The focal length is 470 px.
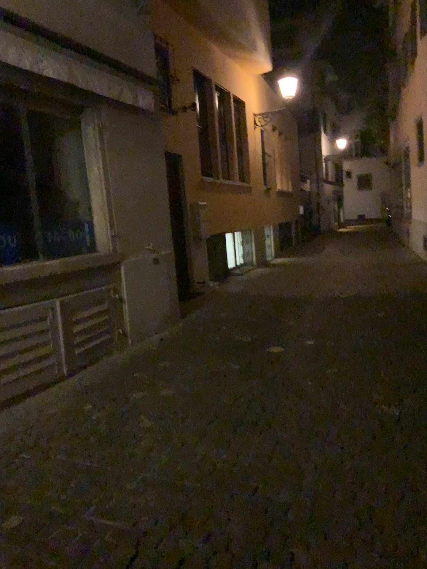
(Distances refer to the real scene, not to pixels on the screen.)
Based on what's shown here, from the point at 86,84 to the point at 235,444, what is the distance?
3.58m

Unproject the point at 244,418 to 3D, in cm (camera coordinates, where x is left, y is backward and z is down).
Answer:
(-23, -346, 102)

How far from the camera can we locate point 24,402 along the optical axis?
12.6ft

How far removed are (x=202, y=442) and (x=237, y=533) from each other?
0.91 meters

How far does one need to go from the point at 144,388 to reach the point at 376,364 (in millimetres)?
2085

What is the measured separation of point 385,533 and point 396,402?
148cm

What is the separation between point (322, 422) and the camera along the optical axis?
3.34 meters

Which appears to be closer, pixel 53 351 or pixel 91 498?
pixel 91 498

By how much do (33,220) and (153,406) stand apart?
2106mm

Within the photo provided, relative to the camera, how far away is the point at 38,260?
4.42 metres

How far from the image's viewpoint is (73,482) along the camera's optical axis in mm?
2707

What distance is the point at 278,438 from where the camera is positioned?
3.14m

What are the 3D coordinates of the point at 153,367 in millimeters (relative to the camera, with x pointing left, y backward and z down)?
(580, -4652, 870)

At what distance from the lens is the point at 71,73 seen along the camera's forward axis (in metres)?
4.36

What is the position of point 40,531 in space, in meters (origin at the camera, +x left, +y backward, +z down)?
(0.84, -2.31, 1.24)

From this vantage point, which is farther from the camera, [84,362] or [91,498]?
[84,362]

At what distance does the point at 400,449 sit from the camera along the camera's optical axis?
2.94 m

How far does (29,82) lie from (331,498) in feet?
13.1

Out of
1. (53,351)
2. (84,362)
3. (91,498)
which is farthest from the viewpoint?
(84,362)

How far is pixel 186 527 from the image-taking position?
91.0 inches

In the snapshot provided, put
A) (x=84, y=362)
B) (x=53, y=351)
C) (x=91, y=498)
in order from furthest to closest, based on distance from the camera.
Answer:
(x=84, y=362) → (x=53, y=351) → (x=91, y=498)

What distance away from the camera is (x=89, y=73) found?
15.0 feet
